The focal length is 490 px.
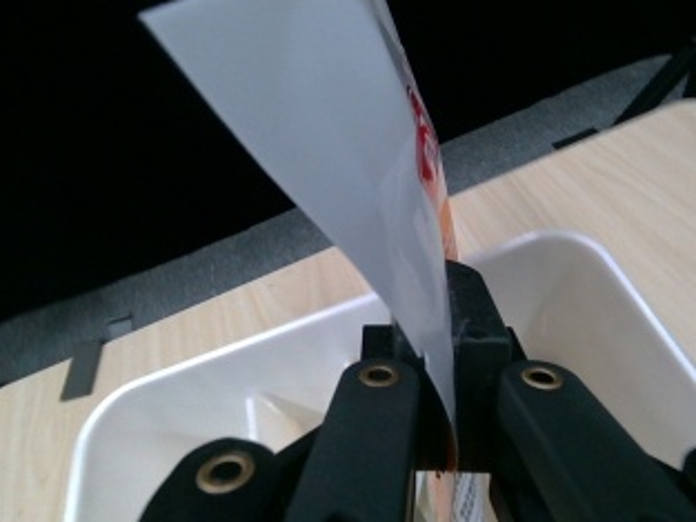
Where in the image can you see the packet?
[359,163]

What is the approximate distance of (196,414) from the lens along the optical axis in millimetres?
245

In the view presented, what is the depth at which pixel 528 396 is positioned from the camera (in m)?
0.064

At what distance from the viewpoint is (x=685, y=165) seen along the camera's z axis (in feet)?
1.058

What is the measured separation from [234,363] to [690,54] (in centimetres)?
121.3

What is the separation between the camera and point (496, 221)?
1.117ft

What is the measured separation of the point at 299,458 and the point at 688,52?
129.5 centimetres

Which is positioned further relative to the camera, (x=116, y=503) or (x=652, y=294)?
(x=652, y=294)

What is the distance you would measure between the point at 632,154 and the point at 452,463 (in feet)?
1.138

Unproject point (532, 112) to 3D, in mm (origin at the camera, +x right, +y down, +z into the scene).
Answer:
(495, -399, 1259)

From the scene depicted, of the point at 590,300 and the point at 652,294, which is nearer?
the point at 590,300

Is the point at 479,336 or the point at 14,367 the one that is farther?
the point at 14,367

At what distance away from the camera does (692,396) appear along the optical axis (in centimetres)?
16.1

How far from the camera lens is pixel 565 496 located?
5.0 cm

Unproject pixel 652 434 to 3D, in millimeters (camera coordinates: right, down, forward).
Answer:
(130, 74, 196)

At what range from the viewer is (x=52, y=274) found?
1174mm

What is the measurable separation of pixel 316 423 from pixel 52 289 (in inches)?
45.70

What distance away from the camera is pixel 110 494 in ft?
0.684
